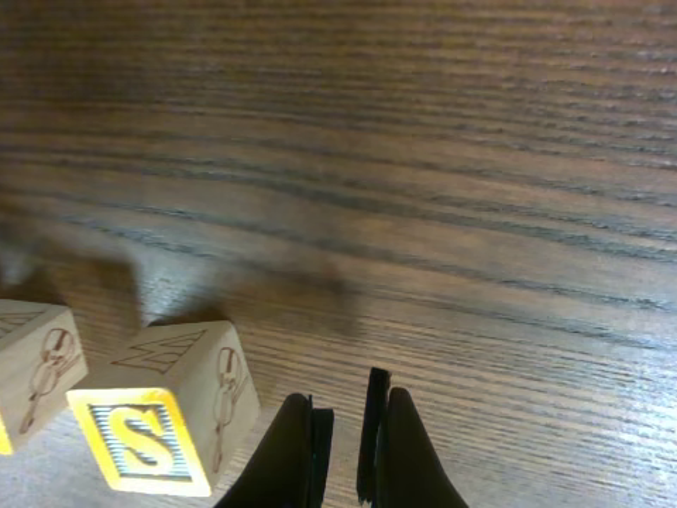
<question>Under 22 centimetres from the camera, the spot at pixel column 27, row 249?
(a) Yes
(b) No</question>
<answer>(a)</answer>
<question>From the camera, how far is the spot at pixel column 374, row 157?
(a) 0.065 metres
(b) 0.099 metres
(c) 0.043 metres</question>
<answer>(b)</answer>
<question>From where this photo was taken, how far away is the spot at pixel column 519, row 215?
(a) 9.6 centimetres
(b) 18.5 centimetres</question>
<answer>(a)</answer>
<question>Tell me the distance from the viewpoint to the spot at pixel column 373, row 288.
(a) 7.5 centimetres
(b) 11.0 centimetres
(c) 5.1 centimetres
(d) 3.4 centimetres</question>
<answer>(b)</answer>
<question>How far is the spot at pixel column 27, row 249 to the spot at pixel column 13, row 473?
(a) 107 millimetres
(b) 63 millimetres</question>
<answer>(a)</answer>
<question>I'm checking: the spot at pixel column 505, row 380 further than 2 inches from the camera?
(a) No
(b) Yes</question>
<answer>(b)</answer>
